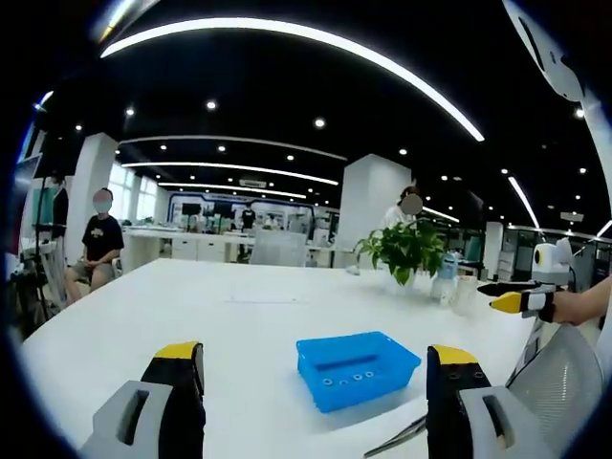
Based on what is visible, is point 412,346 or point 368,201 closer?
point 412,346

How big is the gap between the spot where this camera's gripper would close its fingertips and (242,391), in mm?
204

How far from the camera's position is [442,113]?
176.6 cm

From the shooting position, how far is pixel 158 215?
15.426ft

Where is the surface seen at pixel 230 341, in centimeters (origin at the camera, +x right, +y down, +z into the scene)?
(-16.9, 18.3, 34.2)

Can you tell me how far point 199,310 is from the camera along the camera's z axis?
44.2cm

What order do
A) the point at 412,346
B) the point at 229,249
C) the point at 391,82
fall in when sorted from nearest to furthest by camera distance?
the point at 412,346, the point at 391,82, the point at 229,249

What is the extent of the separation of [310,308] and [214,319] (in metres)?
0.283

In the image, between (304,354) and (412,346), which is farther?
(412,346)

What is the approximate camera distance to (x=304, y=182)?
4.932 metres

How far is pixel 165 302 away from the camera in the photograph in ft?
1.396

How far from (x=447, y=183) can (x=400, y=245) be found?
13.405 feet

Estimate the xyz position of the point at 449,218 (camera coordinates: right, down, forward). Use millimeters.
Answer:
(3279, -749, 4148)

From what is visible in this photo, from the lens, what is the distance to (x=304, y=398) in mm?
226

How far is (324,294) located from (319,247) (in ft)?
8.528

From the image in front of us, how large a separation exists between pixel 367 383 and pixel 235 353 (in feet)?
0.763

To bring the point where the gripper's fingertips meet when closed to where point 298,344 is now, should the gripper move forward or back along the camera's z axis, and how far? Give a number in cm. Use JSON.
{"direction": "forward", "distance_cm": 17.3}

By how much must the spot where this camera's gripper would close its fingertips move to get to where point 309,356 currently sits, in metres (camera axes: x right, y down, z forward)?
(-0.015, 0.117, 0.182)

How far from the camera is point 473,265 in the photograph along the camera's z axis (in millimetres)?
1366

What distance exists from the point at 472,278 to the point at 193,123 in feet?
13.129

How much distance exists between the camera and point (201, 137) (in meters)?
2.970

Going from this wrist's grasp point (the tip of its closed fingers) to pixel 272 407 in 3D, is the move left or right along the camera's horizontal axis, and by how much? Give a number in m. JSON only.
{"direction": "left", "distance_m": 0.061}

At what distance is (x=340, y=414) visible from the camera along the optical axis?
0.647 feet

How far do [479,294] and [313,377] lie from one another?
115.4 cm

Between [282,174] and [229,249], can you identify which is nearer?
[229,249]

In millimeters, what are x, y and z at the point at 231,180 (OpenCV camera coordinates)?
(-2273, -1843, 4854)

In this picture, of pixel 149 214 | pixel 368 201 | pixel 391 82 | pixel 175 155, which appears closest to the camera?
pixel 391 82
